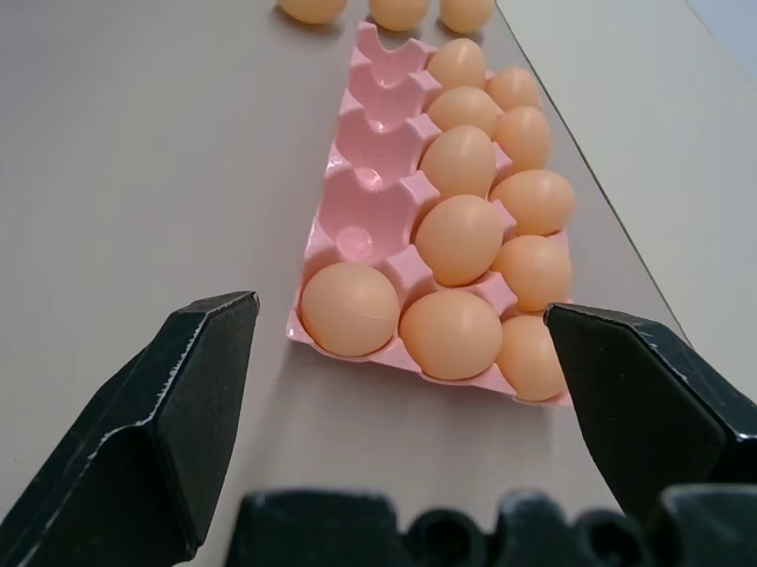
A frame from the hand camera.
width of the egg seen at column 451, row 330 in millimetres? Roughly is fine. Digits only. 40
